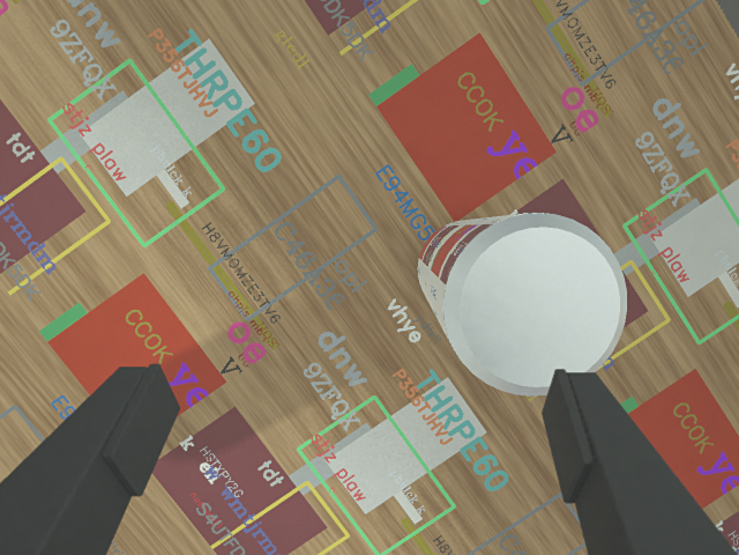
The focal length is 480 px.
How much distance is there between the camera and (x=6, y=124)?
10.50 inches

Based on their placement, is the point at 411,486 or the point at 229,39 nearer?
the point at 229,39

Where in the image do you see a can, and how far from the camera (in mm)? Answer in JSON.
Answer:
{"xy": [524, 297], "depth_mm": 131}

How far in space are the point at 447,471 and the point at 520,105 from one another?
209 millimetres

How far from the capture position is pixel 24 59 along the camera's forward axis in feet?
0.863

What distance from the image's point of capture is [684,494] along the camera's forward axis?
0.240 feet

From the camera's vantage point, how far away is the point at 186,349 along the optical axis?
0.903 ft

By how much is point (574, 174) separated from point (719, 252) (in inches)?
3.70

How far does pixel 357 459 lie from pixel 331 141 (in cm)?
17.9

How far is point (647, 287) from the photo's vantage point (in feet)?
0.855

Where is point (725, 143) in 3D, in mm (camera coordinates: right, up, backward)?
(195, 73, -251)

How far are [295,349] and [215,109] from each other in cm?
13.6

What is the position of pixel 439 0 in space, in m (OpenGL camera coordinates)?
(0.037, 0.145, -0.250)

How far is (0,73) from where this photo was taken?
264 millimetres

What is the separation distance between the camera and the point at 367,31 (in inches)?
9.99

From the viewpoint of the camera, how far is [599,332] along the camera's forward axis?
131 mm
